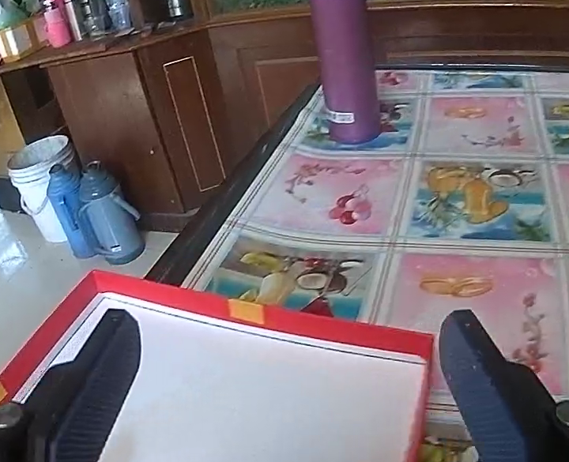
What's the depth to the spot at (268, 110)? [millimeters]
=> around 1544 mm
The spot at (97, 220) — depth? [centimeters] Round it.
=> around 161 cm
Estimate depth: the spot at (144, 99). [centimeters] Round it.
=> around 147 cm
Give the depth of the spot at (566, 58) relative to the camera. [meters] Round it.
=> around 1.14 m
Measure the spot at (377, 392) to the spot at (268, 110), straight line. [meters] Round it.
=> around 1.36 m
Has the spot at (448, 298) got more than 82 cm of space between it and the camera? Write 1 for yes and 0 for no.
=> 0
